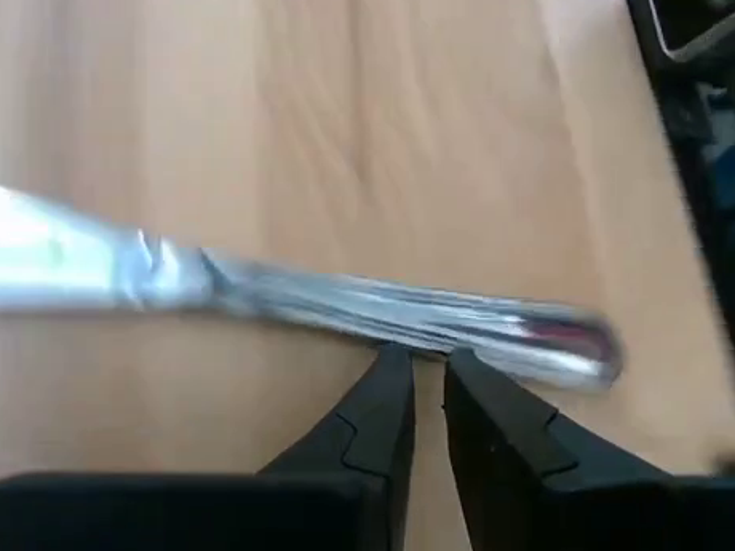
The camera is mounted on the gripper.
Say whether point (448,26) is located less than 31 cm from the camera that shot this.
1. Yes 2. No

1

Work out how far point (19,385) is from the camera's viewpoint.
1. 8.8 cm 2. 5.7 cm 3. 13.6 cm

1

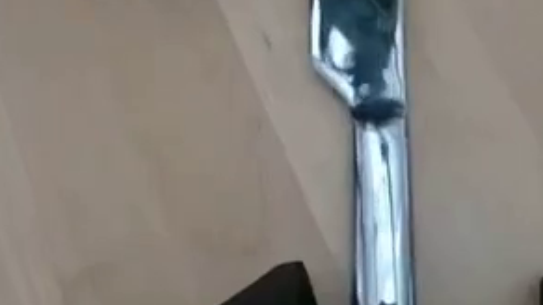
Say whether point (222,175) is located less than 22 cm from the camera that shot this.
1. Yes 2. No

1

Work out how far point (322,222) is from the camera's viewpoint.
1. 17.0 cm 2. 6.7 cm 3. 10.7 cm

3

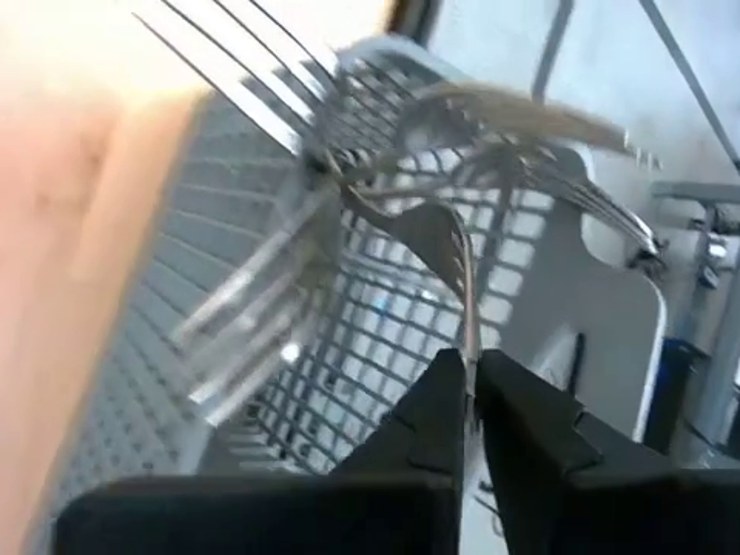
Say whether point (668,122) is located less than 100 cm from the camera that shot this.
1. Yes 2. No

2

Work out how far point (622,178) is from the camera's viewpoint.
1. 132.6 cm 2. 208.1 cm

2

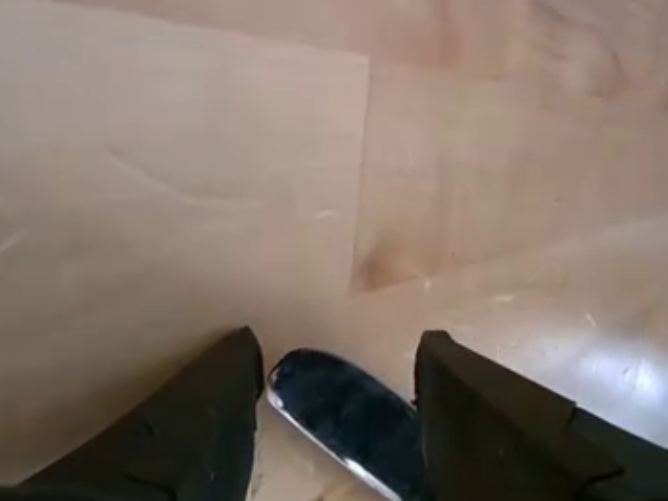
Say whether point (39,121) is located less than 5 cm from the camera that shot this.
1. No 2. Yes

1

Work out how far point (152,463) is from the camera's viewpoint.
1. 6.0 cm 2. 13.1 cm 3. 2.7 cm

1

